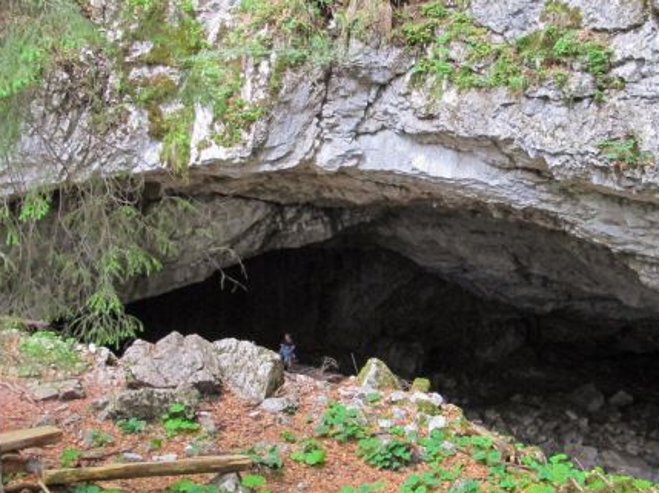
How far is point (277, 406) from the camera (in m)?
7.30
